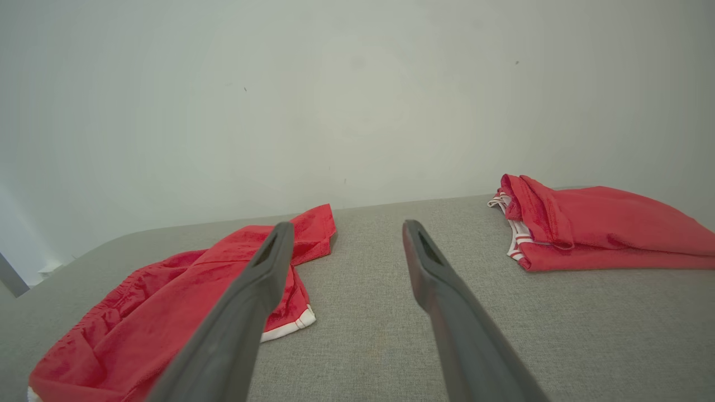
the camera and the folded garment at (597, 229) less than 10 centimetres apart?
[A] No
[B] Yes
A
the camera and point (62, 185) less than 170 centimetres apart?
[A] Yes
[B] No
A
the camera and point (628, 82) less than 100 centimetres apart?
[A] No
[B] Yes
B
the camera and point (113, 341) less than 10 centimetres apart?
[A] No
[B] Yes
A
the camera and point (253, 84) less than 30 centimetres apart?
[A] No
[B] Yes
A
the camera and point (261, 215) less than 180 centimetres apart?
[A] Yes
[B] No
A
